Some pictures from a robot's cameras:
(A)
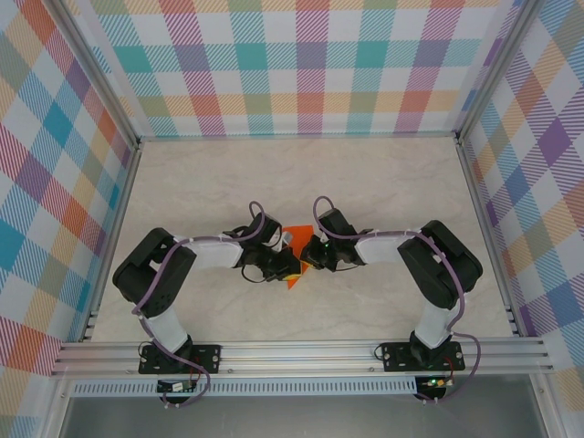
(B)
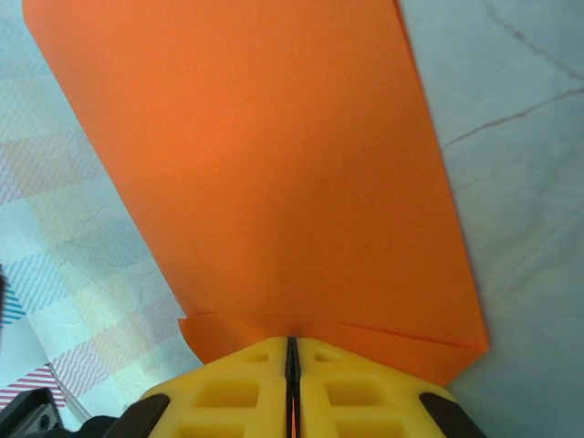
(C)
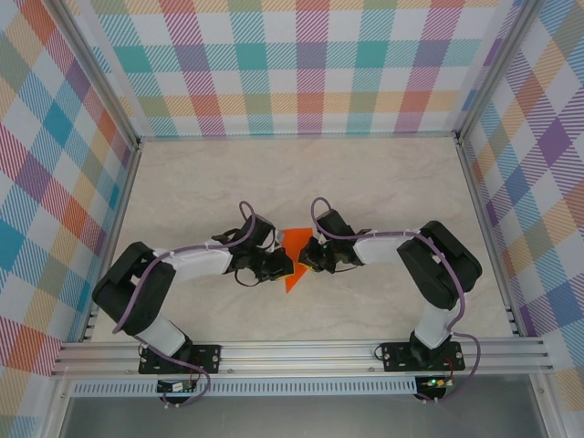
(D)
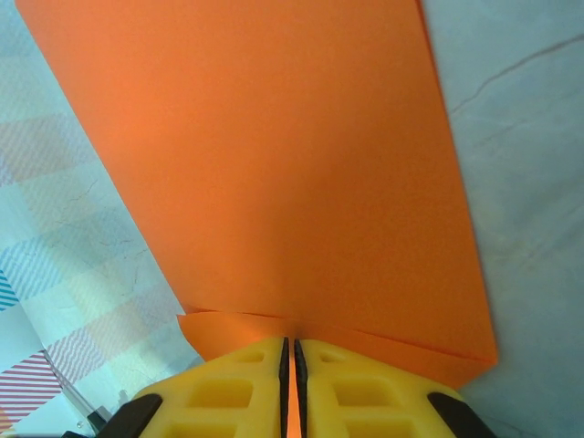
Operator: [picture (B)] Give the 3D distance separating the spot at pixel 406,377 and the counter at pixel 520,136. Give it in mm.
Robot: About 47 mm.
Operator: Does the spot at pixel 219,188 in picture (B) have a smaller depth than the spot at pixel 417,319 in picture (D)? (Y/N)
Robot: N.
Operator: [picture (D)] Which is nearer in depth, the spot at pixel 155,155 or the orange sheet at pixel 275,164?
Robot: The orange sheet at pixel 275,164.
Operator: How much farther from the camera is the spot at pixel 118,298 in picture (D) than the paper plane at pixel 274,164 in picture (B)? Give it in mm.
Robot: 107 mm.
